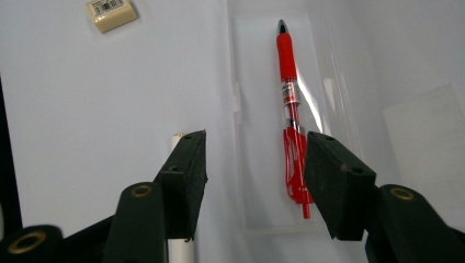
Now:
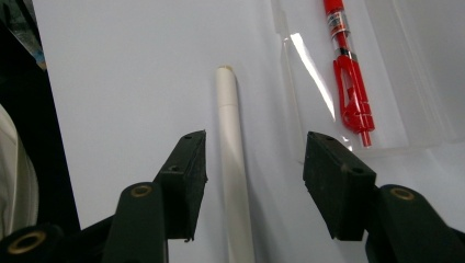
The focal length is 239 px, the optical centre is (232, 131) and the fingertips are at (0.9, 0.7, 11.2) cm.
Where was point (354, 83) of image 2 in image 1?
[300, 156]
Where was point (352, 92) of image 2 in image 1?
[298, 164]
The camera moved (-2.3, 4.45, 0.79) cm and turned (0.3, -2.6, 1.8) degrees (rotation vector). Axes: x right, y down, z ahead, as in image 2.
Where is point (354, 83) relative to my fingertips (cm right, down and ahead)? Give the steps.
Same point in image 1: (300, 156)
Lens distortion: small
Corrected for the turn = (300, 156) rotated by (-0.3, 2.6, -1.8) degrees = (313, 155)
Parallax in y = 155 - 83 = 72 px
Pixels from centre = 155 - 131 = 24 px
Depth = (focal length * move down - pixels from centre * move ahead) / parallax = (239 * 4.45 - 24 * 0.79) / 72 = (1063.55 - 18.96) / 72 = 1044.59 / 72 = 14.5 cm
Right of the camera = (x - centre x) * depth / focal length = (354 - 232) * 14.5 / 239 = 7.4 cm
Down from the camera = (y - centre y) * depth / focal length = (83 - 131) * 14.5 / 239 = -2.9 cm
Offset = (right, down, depth) - fingertips = (7.4, -2.9, 14.5) - (0.9, 0.7, 11.2) = (6.5, -3.6, 3.3) cm
Between the fingers? no
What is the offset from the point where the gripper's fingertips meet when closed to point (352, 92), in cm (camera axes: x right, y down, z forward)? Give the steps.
Same point in image 1: (298, 164)
Lens distortion: small
Corrected for the turn = (298, 164) rotated by (-0.3, 2.6, -1.8) degrees = (311, 163)
Parallax in y = 163 - 92 = 71 px
Pixels from centre = 163 - 131 = 32 px
Depth = (focal length * move down - pixels from centre * move ahead) / parallax = (239 * 4.45 - 32 * 0.79) / 71 = (1063.55 - 25.28) / 71 = 1038.27 / 71 = 14.6 cm
Right of the camera = (x - centre x) * depth / focal length = (352 - 232) * 14.6 / 239 = 7.3 cm
Down from the camera = (y - centre y) * depth / focal length = (92 - 131) * 14.6 / 239 = -2.4 cm
Offset = (right, down, depth) - fingertips = (7.3, -2.4, 14.6) - (0.9, 0.7, 11.2) = (6.4, -3.1, 3.4) cm
Between the fingers? no
